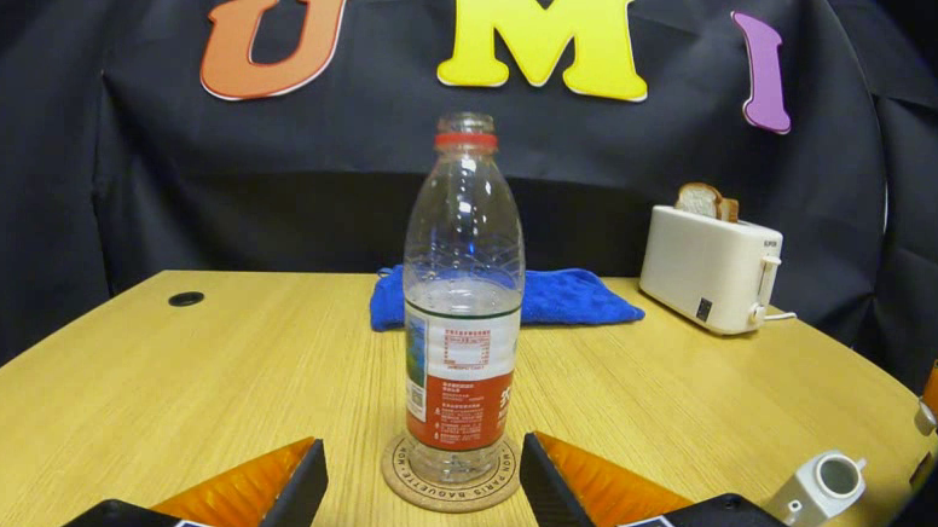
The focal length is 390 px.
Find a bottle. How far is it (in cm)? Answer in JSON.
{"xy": [465, 230], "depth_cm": 14.9}
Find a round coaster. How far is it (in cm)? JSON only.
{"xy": [482, 493], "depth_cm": 18.1}
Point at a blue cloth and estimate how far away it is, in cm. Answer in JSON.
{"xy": [568, 296], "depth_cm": 43.9}
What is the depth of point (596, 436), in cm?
22.9
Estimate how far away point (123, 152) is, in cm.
49.6
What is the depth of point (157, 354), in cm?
30.2
